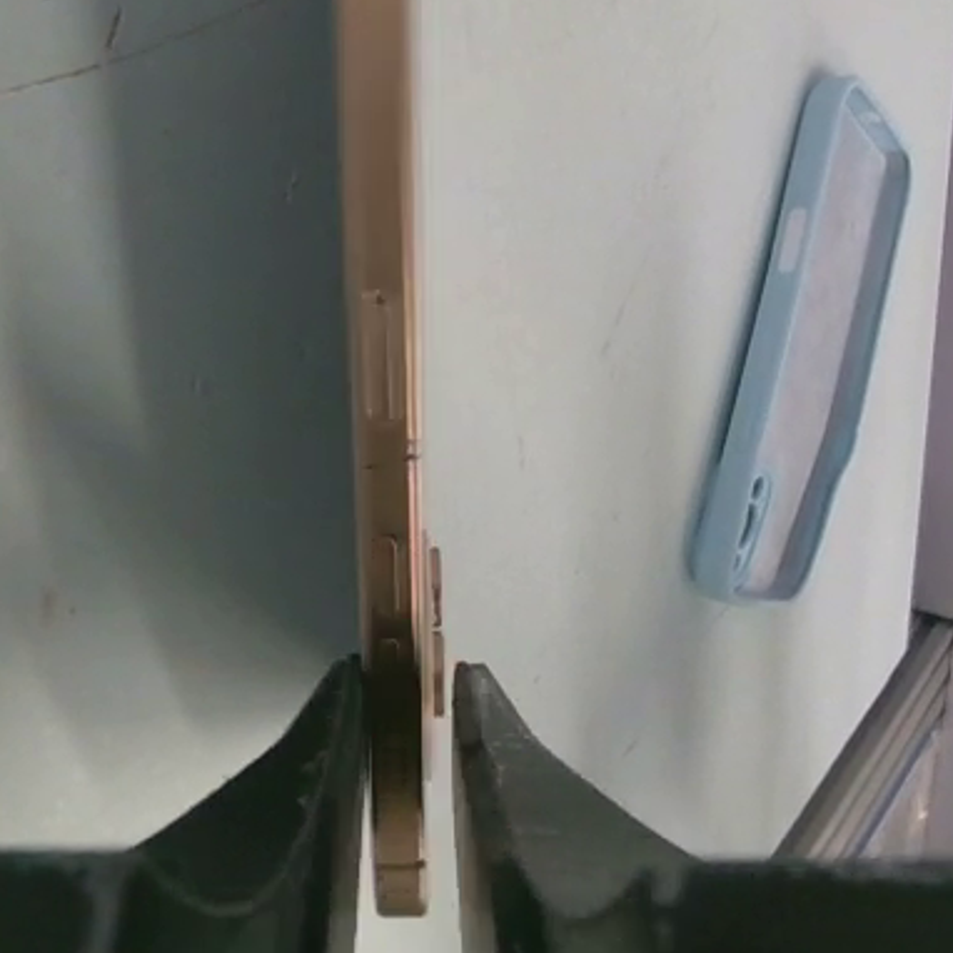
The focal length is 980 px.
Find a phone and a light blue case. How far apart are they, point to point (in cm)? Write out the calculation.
Phone: at (397, 522), depth ~ 12.5 cm
Light blue case: at (819, 310), depth ~ 34.2 cm
Gap across the image ~ 16.7 cm
Depth gap = 34.2 - 12.5 = 21.7 cm
Distance = sqrt(gap across the image**2 + depth gap**2) = sqrt(16.7**2 + 21.7**2) = 27.4 cm
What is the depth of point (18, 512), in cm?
14.6
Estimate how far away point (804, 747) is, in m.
0.459
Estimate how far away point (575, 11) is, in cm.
21.0
